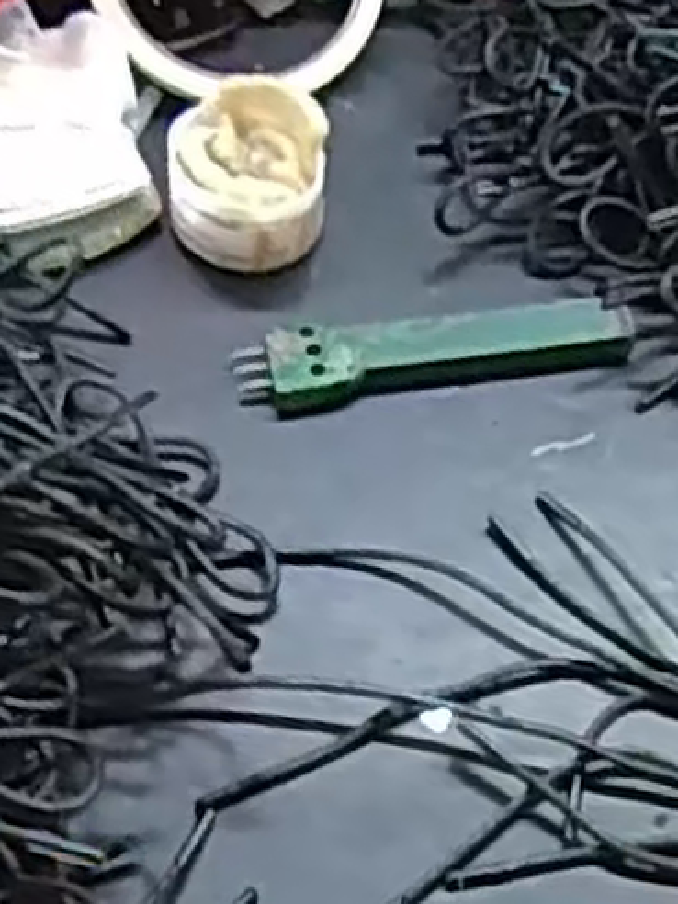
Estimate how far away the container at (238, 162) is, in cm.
42.2
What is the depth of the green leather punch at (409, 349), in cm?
40.9
